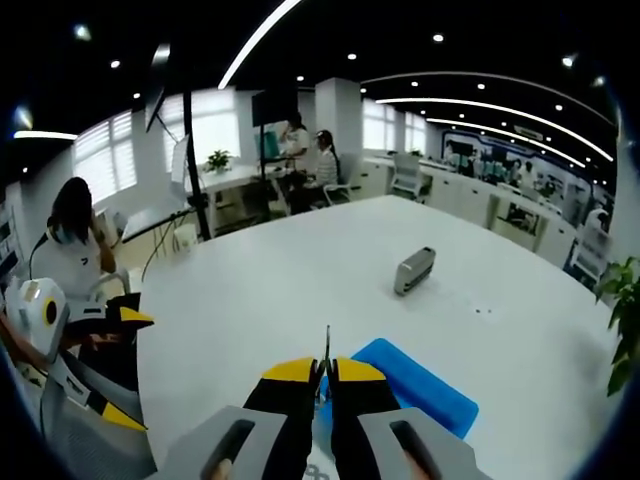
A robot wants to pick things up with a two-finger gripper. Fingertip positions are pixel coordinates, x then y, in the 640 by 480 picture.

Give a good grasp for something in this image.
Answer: [[396, 265], [425, 282]]

